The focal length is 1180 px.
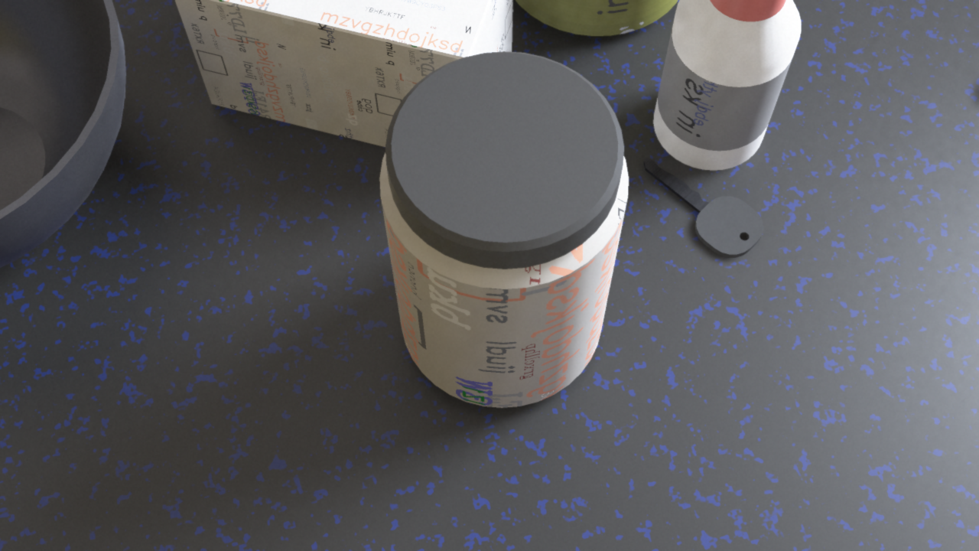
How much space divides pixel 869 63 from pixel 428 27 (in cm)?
21.2

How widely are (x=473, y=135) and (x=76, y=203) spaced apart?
173 millimetres

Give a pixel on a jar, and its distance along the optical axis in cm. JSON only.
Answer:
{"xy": [503, 224], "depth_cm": 34.8}

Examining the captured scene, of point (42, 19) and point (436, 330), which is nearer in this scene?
point (436, 330)

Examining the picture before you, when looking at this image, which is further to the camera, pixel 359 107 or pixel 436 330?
pixel 359 107

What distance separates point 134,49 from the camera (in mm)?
535

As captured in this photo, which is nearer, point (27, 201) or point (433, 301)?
point (433, 301)

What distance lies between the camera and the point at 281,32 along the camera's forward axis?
0.458 meters

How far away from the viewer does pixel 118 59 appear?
0.441 meters

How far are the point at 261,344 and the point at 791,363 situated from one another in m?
0.209

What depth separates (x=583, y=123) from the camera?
1.196 feet

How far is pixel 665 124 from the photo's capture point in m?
0.498

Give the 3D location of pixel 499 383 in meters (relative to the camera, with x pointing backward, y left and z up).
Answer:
(-0.428, -0.003, -0.039)

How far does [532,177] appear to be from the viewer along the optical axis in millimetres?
356

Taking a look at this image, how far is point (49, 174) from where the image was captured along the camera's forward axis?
0.417m

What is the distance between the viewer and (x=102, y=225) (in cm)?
49.3

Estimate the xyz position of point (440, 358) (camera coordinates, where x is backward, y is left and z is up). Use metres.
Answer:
(-0.425, 0.018, -0.030)

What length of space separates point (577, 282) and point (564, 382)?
8.3 centimetres
